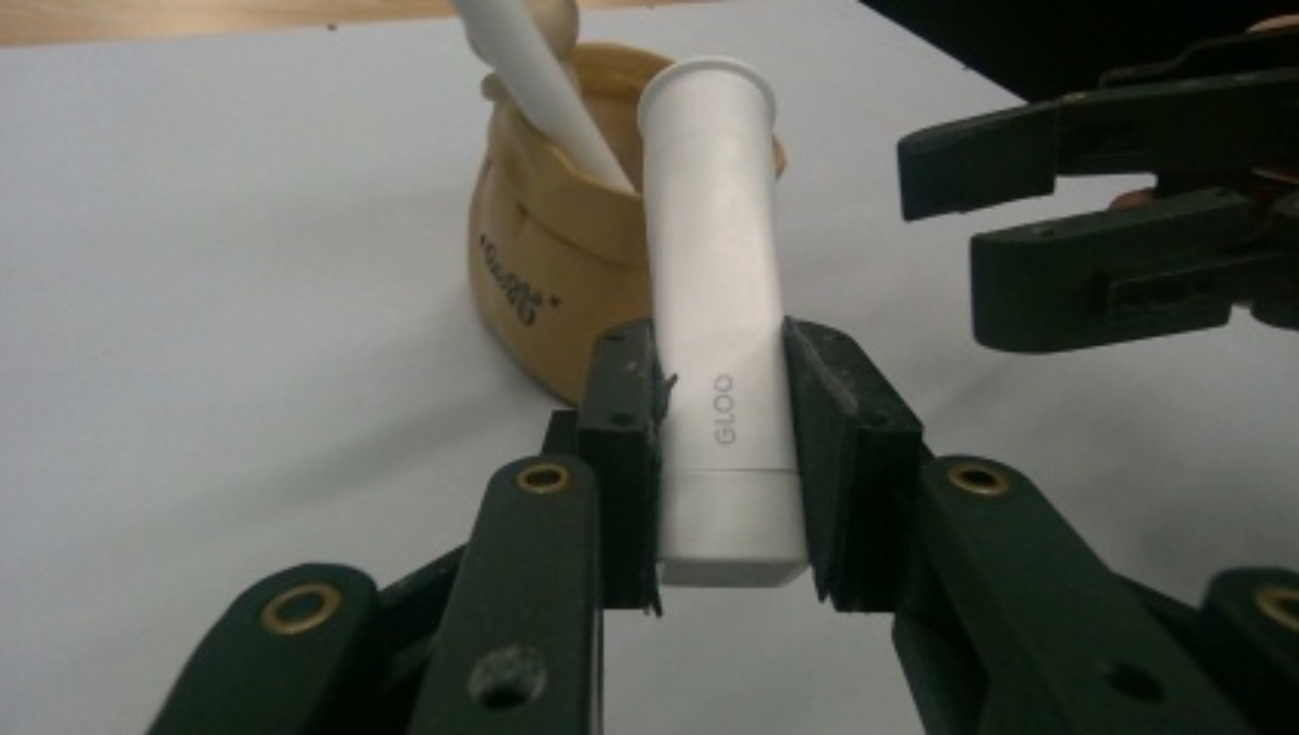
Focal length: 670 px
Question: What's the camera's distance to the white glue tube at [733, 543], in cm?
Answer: 8.0 cm

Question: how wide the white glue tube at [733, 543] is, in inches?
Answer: 0.7 in

